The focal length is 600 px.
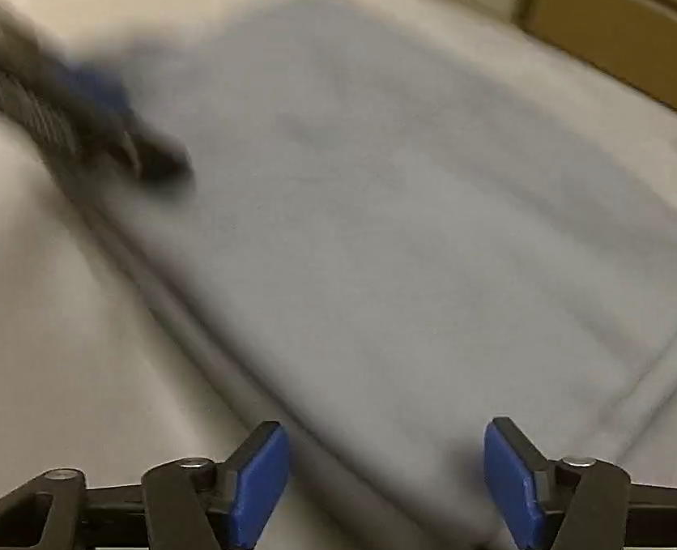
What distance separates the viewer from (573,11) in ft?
3.965

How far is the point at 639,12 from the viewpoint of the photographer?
1113mm

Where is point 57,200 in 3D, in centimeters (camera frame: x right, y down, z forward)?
(-13.9, -3.7, 27.4)

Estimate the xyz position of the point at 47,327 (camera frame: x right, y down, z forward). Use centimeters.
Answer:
(-12.0, 2.0, 22.8)

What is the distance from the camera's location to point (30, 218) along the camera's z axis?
266 millimetres

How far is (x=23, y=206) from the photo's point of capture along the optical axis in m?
0.271

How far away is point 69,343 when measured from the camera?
225mm

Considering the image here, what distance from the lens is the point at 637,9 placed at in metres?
1.112

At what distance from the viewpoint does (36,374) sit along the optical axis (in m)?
0.214

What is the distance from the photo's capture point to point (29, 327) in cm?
22.8

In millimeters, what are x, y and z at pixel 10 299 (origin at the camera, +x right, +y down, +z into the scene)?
(-143, 9, 236)

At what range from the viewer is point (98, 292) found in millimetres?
242
